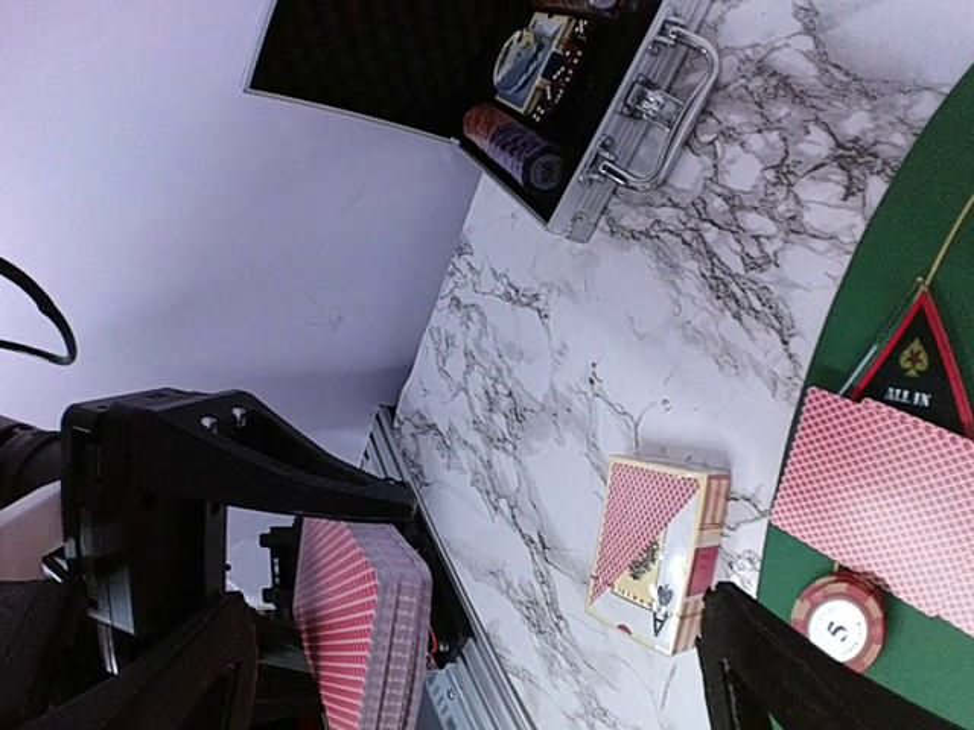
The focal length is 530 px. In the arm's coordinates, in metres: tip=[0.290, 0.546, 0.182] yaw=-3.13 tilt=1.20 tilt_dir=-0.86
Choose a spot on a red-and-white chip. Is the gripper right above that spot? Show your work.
Red-and-white chip: at (840, 615)
Going straight down, the gripper lands at: (820, 553)
Error right in the picture ~ 0.012 m
Error up in the picture ~ -0.025 m
Picture right, in the arm's axes = (cos(yaw), sin(yaw)) = (cos(-3.13), sin(-3.13)) = (-1.000, -0.012)
Picture up, in the arm's axes = (-sin(yaw), cos(yaw)) = (0.012, -1.000)
Move = error right * picture right + error up * picture up = 0.012 * (-1.000, -0.012) + (-0.025) * (0.012, -1.000) = (-0.012, 0.025) m
New position = tip + move = (0.290, 0.546) + (-0.012, 0.025) = (0.278, 0.571) m
Distance to move = sqrt((-0.012)**2 + 0.025**2) = 0.028 m
Lined up (within 0.02 m)? 0.028 >= 0.02, so no
